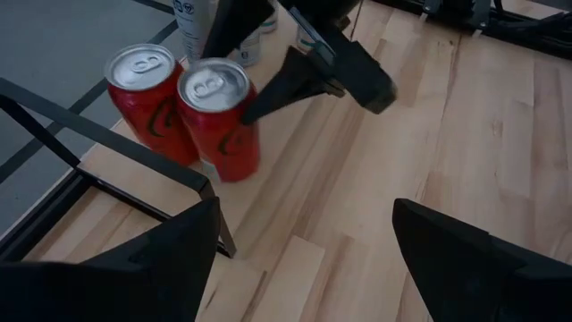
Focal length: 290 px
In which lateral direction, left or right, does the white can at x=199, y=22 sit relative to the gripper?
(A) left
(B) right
(A)
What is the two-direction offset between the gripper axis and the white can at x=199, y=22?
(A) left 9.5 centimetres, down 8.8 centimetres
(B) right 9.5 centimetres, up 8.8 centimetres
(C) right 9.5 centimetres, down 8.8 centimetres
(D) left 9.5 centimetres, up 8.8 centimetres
(D)
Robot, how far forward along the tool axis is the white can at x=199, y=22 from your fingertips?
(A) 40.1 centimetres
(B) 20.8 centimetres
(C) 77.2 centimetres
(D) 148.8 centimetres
(B)
